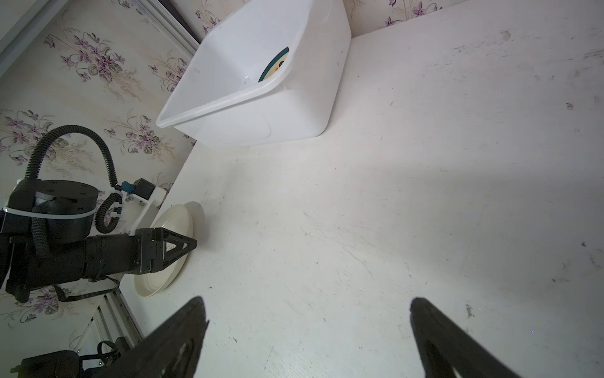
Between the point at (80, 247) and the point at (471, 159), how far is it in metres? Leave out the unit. 0.516
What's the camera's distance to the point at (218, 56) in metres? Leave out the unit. 0.629
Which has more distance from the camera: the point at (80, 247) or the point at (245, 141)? point at (245, 141)
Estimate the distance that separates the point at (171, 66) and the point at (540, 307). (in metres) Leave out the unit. 0.939
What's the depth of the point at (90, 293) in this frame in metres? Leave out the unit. 0.595
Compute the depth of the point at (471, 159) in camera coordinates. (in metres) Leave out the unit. 0.247
